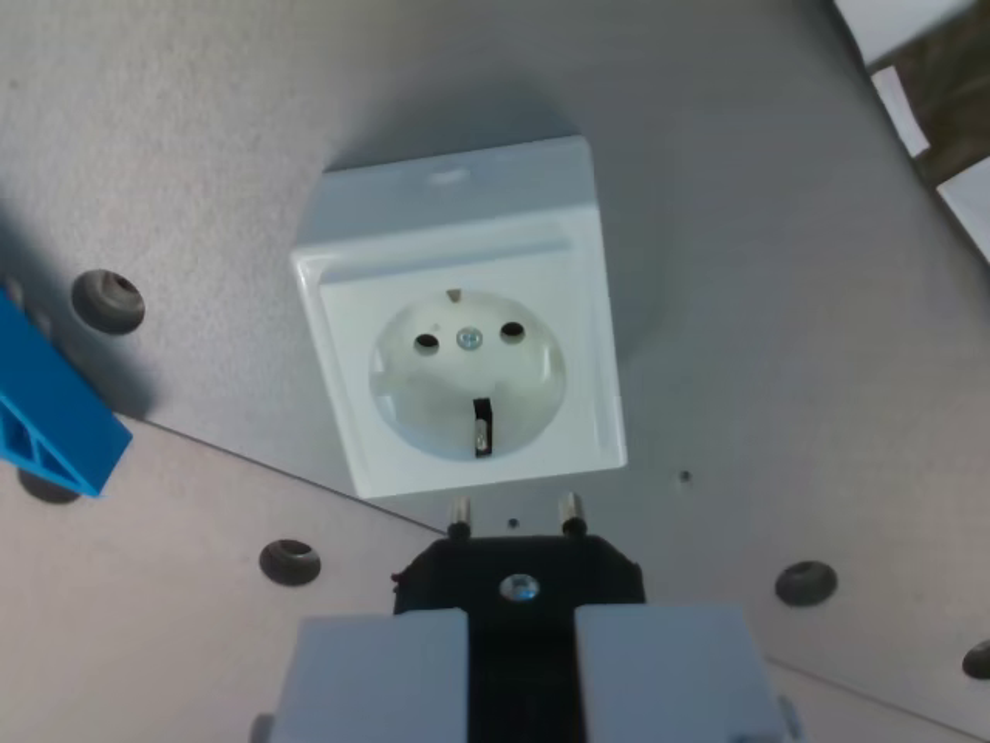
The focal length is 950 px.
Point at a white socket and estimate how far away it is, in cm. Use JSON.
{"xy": [452, 270], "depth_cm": 18.0}
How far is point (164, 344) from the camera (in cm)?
24.4
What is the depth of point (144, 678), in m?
0.30
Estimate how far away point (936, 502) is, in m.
0.27
